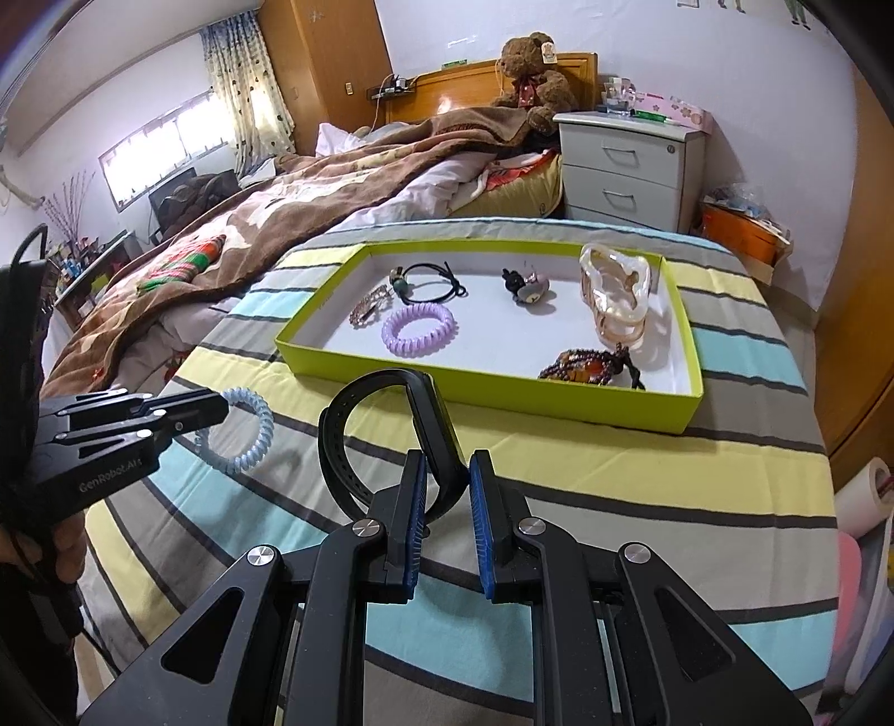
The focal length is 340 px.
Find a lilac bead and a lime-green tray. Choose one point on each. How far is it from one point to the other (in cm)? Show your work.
Lilac bead: at (402, 346), depth ≈ 23.6 cm
Lime-green tray: at (662, 412), depth ≈ 14.9 cm
Gap in the image plane ≈ 14.6 cm
Depth gap = 23.6 - 14.9 = 8.7 cm
Total distance = sqrt(gap in the image plane^2 + depth gap^2) = sqrt(14.6^2 + 8.7^2) = 17.0 cm
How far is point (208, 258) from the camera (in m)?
0.706
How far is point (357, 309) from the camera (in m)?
0.288
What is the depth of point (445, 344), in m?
0.238
